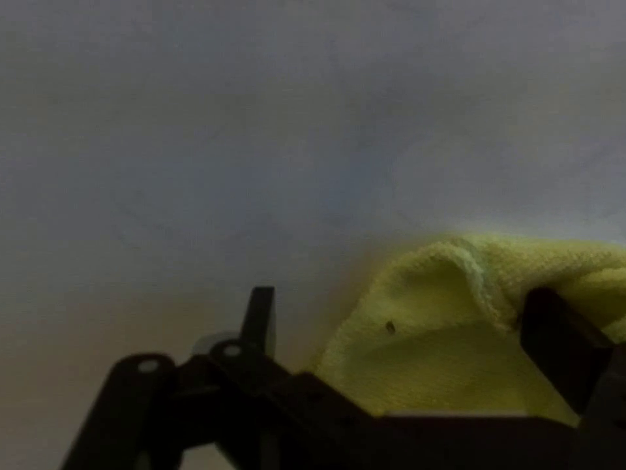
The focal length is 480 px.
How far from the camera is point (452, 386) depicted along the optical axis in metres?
0.168

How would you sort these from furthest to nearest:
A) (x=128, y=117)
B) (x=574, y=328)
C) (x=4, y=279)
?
(x=4, y=279) > (x=128, y=117) > (x=574, y=328)

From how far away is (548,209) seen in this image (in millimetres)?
155

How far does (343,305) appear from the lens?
0.170 metres

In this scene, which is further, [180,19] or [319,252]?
[319,252]

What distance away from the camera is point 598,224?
15.6 centimetres

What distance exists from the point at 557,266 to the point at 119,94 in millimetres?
141

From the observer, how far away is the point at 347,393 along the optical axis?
0.170m

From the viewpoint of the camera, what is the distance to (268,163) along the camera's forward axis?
0.501 ft

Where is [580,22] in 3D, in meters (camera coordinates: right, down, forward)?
(0.075, -0.060, 0.136)

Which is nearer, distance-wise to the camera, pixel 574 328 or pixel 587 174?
pixel 574 328

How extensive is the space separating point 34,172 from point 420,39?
0.422 ft

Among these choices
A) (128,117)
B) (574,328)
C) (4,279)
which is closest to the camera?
(574,328)

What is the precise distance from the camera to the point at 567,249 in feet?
0.466

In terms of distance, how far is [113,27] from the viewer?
0.140 metres

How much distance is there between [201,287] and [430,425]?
10.1 cm

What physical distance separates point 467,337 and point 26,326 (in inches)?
6.31

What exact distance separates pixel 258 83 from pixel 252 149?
0.020m

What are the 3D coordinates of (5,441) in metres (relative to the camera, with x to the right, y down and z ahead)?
(-0.129, 0.087, 0.200)

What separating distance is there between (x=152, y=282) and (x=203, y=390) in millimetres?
70

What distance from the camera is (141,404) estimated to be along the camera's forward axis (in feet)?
0.313

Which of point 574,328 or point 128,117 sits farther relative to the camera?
point 128,117

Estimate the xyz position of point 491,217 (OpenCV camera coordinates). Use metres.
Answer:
(0.058, -0.006, 0.156)
